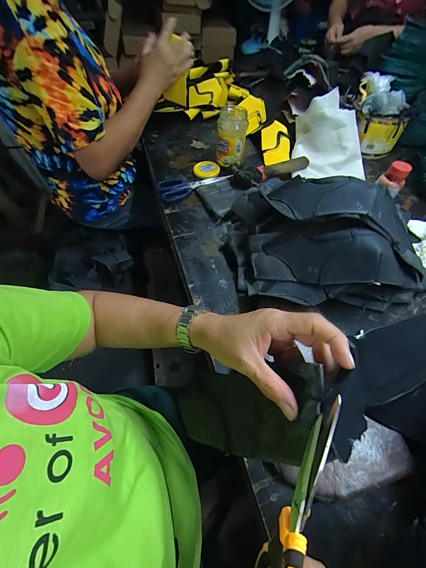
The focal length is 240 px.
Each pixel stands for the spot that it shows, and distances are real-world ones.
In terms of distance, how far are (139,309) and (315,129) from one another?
0.640 m

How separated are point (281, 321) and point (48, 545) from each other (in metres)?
0.231

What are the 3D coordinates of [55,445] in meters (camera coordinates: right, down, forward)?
(-0.124, 0.128, 0.191)

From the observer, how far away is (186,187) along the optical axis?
0.627 meters

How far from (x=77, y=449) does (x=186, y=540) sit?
21.4 centimetres

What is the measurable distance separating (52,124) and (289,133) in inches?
24.05

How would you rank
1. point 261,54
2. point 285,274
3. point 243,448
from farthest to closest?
point 261,54 > point 285,274 > point 243,448

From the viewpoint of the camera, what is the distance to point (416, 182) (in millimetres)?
601

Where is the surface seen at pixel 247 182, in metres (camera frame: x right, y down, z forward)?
(0.082, -0.237, 0.563)

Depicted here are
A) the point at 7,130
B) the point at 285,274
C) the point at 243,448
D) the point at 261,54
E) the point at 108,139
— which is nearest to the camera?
the point at 243,448

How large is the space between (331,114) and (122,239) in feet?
2.320

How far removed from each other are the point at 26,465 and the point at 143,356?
49.2 cm

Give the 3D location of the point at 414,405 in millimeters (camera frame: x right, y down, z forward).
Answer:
(268, 162, 321)

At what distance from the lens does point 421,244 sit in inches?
19.21

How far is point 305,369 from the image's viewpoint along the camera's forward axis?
0.213 m

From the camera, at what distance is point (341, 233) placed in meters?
0.365

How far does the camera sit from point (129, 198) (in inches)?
31.57

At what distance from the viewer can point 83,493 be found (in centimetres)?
19.1

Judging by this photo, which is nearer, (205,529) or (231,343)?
(231,343)

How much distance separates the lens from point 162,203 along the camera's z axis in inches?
23.58

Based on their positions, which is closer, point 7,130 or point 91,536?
point 91,536

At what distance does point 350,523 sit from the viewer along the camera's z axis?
0.278m

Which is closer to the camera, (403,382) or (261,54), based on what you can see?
(403,382)
